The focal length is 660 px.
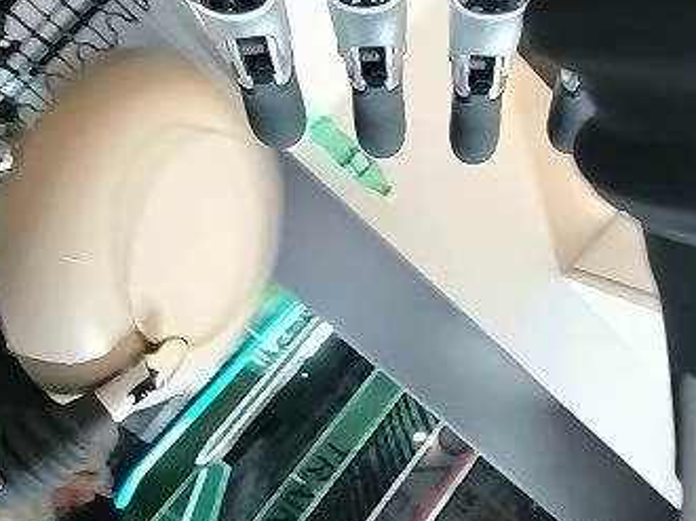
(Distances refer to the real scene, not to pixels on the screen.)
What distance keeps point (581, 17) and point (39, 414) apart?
1.016 feet

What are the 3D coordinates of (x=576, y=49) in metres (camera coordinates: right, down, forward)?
(0.023, -0.021, 0.064)

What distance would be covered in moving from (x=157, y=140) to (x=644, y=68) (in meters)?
0.278

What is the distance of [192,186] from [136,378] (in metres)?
0.095

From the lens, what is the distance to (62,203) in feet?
0.966

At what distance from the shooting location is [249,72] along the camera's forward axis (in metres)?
0.151

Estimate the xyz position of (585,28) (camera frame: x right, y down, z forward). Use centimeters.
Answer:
(2.3, -2.2, 6.2)

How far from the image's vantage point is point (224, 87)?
34.2 centimetres

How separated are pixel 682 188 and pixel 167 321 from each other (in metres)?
0.303

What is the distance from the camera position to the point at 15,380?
0.315 m

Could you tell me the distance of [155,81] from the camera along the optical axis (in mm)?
312

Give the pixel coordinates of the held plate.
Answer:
(138, 237)

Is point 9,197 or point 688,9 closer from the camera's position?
point 688,9

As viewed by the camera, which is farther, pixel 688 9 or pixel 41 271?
pixel 41 271

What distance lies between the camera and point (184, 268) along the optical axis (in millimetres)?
340

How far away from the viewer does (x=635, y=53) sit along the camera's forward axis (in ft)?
0.196

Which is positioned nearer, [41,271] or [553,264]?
[41,271]

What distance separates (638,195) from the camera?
0.069 meters
